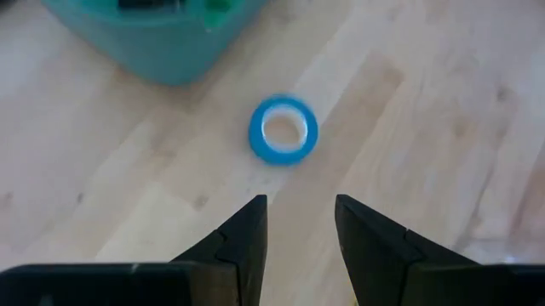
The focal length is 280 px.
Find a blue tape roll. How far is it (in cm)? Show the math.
Location: (277, 155)
Opposite edges: (258, 155), (307, 106)
Apparent size = sqrt((307 - 258)^2 + (155 - 106)^2) = 69 px
True size: about 6.5 cm
Distance from the camera = focal length * true size / apparent size = 280 * 6.5 / 69 = 26.4 cm
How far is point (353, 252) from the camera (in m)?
0.09
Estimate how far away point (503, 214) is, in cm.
30.1
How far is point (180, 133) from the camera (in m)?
0.26
